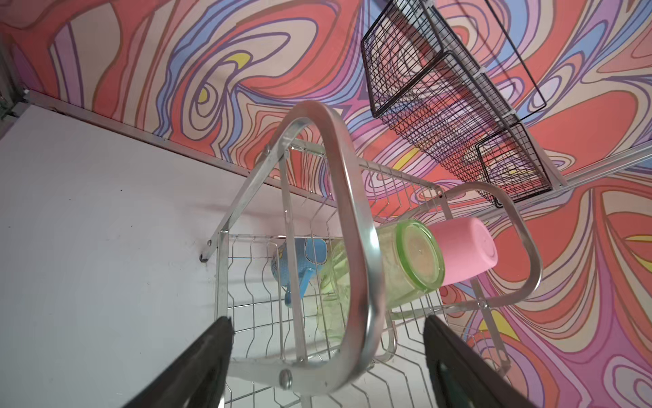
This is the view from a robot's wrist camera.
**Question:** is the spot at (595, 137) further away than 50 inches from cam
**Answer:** No

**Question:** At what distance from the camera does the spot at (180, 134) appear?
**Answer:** 19.4 inches

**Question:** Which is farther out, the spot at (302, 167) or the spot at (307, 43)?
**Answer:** The spot at (302, 167)

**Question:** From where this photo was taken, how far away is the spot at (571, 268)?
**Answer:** 25.1 inches

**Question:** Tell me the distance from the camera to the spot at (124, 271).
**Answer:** 14.1 inches

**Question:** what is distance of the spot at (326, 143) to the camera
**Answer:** 5.2 inches

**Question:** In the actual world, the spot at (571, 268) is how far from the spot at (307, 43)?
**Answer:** 34.2 inches

